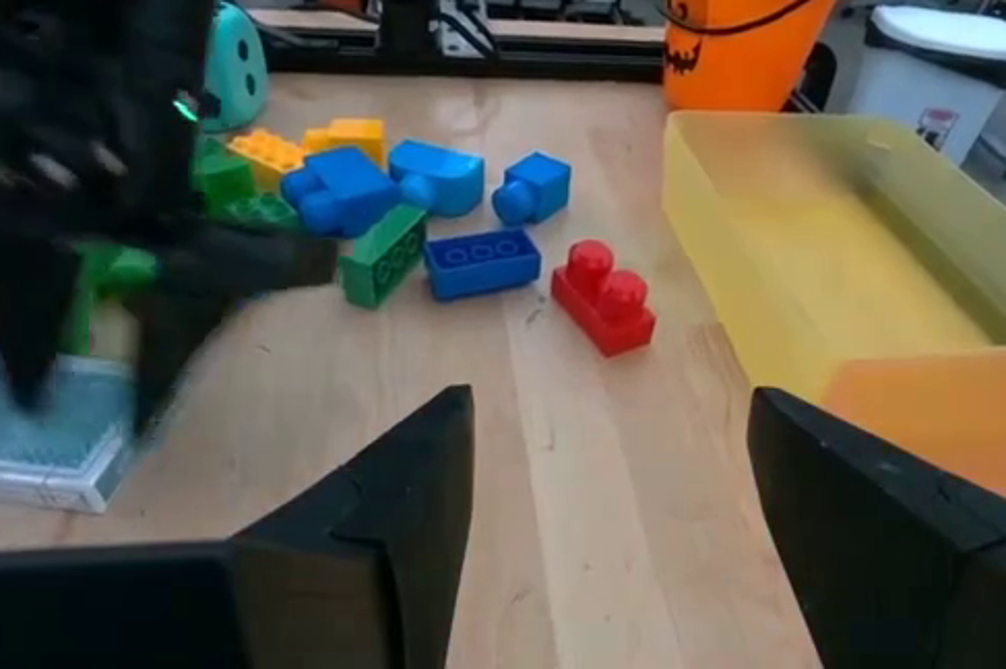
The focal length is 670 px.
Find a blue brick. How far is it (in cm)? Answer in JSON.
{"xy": [484, 263], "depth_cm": 38.1}
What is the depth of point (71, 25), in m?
0.205
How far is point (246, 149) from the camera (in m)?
0.461
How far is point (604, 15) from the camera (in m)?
2.157
